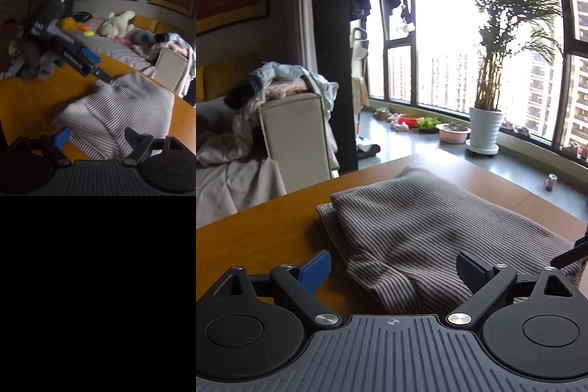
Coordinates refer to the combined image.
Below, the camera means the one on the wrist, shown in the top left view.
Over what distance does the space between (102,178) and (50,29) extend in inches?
7.93

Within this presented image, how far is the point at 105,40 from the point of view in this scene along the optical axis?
4.128 ft

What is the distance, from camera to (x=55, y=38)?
0.144m

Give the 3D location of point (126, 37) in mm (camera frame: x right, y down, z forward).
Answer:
(393, -836, 1354)

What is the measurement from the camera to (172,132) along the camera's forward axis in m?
0.237

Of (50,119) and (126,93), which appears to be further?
(126,93)

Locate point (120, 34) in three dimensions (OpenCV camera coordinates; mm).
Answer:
(319, -879, 1360)

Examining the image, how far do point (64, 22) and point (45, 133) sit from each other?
6.910ft

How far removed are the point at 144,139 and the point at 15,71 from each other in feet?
0.835

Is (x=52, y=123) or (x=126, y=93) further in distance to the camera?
(x=126, y=93)

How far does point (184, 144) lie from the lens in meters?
0.209

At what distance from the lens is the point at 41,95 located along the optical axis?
25.6 cm

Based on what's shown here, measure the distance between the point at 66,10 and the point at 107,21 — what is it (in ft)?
4.702

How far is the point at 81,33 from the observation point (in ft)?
4.973

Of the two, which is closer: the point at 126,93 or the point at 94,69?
the point at 94,69

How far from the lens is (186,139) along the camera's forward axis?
0.731 feet

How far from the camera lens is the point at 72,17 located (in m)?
1.650

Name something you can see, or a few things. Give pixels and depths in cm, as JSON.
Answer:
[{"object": "grey-covered bed", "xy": [110, 46], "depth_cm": 110.1}]
